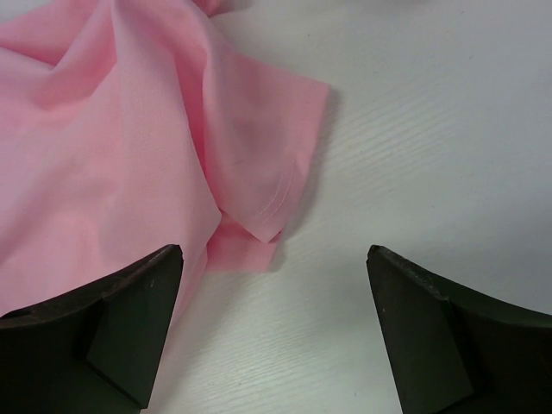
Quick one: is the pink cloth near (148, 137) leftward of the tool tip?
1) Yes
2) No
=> 1
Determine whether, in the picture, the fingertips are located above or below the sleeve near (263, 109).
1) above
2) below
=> 2
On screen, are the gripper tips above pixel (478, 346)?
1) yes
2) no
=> 1
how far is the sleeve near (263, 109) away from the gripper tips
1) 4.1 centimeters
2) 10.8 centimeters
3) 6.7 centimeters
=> 2
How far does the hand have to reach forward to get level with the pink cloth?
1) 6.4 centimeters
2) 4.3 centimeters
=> 1
